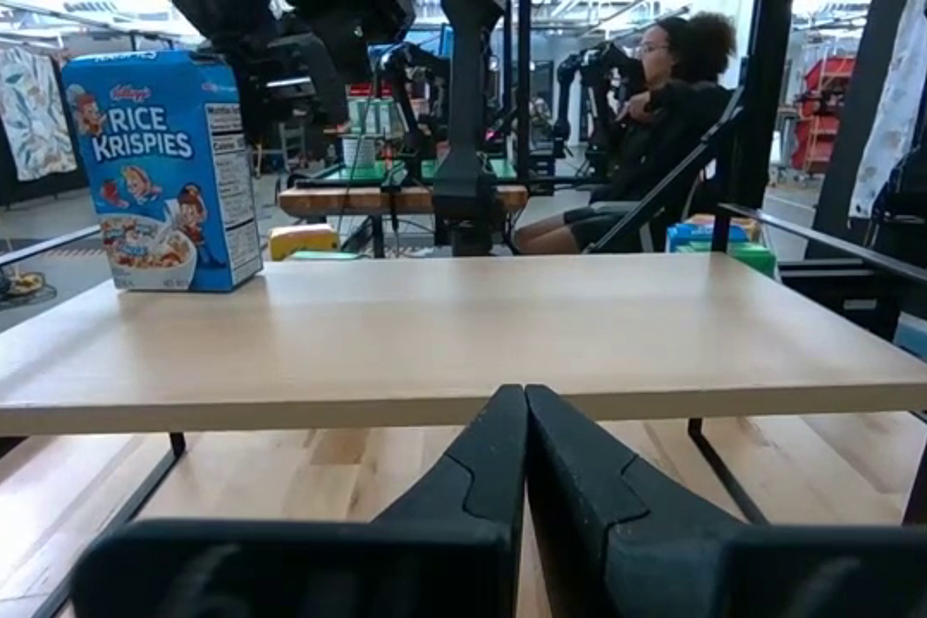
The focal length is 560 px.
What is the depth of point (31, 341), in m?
0.250
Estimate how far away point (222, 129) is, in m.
0.294
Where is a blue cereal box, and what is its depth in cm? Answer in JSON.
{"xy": [152, 100], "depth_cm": 28.1}
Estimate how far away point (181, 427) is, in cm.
19.9
